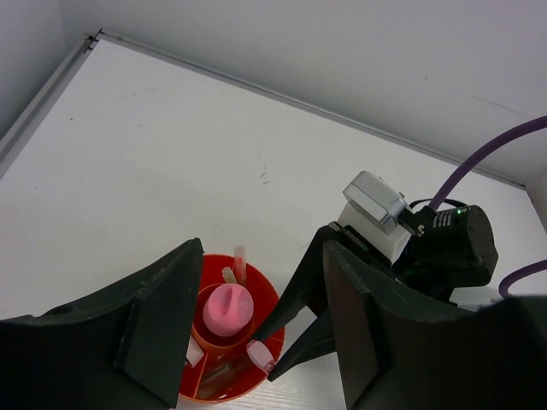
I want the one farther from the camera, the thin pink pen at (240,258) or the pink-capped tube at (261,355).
The thin pink pen
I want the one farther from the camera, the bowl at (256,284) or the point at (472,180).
The point at (472,180)
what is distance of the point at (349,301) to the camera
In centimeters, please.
Roughly 10.2 cm
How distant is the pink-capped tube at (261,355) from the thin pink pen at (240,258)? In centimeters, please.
Roughly 13.4 cm
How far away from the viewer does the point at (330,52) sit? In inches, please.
Roughly 28.0 in
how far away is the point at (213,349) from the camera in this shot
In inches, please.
Roughly 12.1 in
